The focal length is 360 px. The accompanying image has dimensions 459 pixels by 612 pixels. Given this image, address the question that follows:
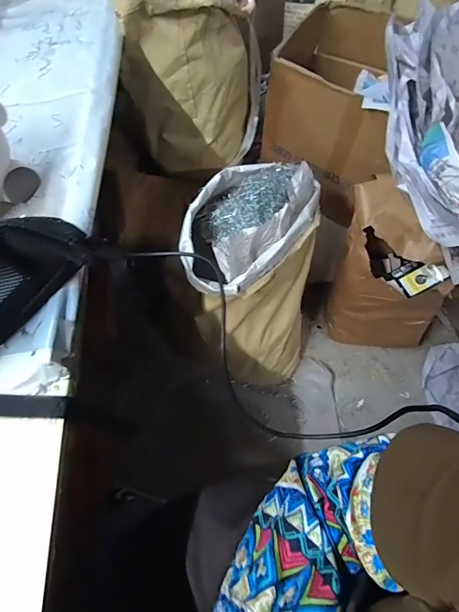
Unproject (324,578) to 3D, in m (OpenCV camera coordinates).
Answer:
(0.076, 0.220, 0.321)

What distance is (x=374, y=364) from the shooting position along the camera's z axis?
1167 mm

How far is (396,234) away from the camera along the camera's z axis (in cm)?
74.3

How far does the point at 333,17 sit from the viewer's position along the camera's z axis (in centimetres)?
99.3

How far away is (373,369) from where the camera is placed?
1163 millimetres

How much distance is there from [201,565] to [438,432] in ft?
1.340

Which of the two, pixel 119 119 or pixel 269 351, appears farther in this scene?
pixel 119 119

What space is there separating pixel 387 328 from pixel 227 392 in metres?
0.495

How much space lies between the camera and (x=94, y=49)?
2.115ft

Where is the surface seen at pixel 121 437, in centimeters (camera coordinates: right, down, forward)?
(-29.9, 35.4, 100.6)

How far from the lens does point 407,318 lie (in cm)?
100.7

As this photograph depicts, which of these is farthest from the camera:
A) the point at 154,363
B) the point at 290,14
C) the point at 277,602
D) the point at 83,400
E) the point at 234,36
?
the point at 290,14

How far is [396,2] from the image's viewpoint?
1.100 metres

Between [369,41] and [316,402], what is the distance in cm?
105.7

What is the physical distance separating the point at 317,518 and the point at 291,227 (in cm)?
51.9

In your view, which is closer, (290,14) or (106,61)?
(106,61)

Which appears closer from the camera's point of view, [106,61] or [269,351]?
[106,61]

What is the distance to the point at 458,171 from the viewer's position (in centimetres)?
55.0

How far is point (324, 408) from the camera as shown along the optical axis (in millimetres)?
1111

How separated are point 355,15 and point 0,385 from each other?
122.2cm

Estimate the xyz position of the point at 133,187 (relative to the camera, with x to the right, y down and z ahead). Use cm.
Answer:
(-27.6, -34.1, 99.5)

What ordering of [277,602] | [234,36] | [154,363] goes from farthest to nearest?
[154,363], [234,36], [277,602]

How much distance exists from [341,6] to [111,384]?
1229 millimetres
